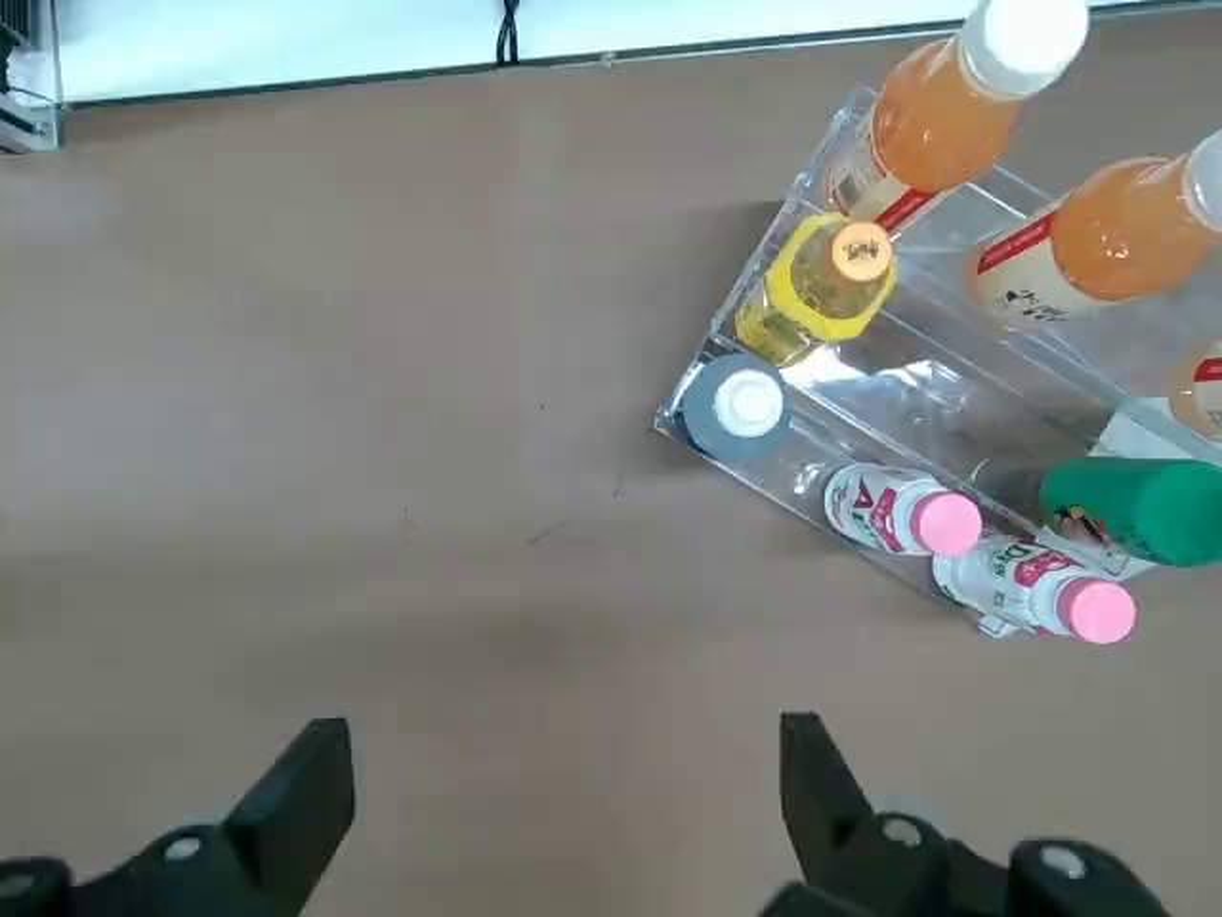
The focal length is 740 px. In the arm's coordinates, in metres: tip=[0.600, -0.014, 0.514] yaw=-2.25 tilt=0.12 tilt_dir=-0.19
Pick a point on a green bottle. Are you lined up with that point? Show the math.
Green bottle: pixel (1156, 507)
Going straight down, the gripper lands at: (638, 517)
Offset right in the image ≈ 0.312 m
Offset up in the image ≈ 0.023 m
Image right, in the arm's axes = (cos(yaw), sin(yaw)) = (cos(-2.25), sin(-2.25)) = (-0.628, -0.778)
Image up, in the arm's axes = (-sin(yaw), cos(yaw)) = (0.778, -0.628)
Move = offset right × image right + offset up × image up = 0.312 × (-0.628, -0.778) + 0.023 × (0.778, -0.628) = (-0.178, -0.257) m
Goal = tip + move = (0.600, -0.014) + (-0.178, -0.257) = (0.422, -0.271) m
Distance to move = √((-0.178)² + (-0.257)²) = 0.313 m
Lined up (within 0.02 m)? 0.313 ≥ 0.02, so no
